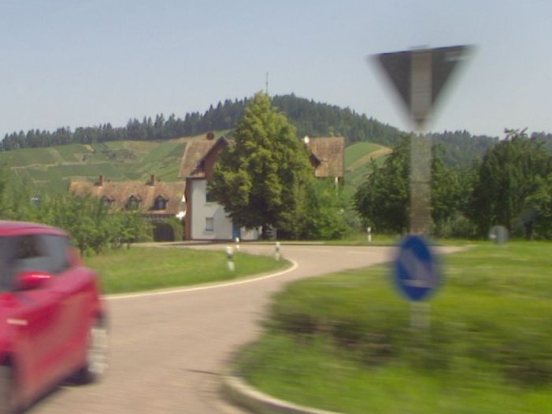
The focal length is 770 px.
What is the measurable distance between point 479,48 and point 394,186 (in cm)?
5783

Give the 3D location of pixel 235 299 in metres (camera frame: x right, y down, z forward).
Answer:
(-0.86, 1.81, 15.94)

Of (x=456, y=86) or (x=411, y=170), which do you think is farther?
(x=411, y=170)

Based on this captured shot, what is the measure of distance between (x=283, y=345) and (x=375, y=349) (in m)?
0.79

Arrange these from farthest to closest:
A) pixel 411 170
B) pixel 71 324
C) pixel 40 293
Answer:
1. pixel 411 170
2. pixel 71 324
3. pixel 40 293

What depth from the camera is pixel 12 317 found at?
496cm

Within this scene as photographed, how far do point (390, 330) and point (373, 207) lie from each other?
61.2 m

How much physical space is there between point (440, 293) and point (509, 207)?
5841cm

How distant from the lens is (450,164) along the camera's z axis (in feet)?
219

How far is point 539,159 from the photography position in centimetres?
6558

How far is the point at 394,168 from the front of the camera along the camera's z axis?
220 feet

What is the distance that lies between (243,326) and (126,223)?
39381 mm

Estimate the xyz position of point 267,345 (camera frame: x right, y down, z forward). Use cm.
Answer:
(-9, 120, 712)

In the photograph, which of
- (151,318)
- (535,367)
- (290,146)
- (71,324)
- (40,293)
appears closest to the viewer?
(40,293)

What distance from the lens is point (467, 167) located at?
265 feet

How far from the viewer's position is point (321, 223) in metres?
66.0

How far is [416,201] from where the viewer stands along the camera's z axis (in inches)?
2492

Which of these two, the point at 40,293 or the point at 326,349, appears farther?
the point at 326,349

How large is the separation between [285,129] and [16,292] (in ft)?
218

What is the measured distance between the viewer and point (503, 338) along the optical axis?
6.93 m

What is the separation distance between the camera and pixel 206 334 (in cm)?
1044

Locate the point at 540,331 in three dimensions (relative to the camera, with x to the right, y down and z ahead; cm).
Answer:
(202, 95, 671)

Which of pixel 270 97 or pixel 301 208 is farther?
pixel 270 97
